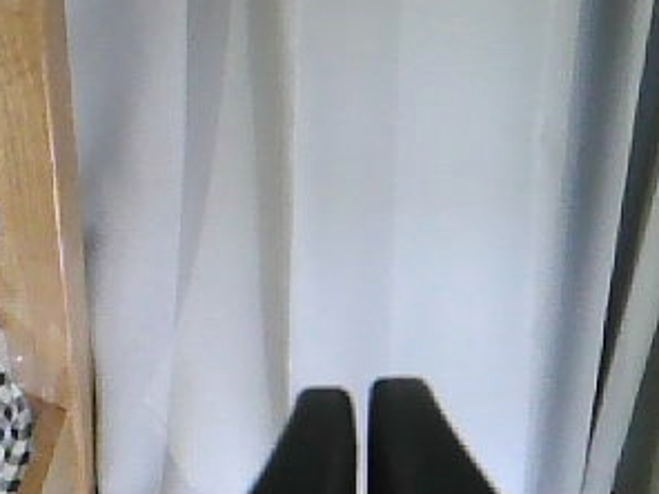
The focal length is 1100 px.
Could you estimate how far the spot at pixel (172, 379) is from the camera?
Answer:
Maybe 1070 mm.
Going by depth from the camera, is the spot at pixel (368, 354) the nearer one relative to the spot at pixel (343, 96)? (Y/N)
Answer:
N
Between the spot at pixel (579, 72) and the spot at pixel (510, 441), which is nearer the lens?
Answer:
The spot at pixel (579, 72), it seems.
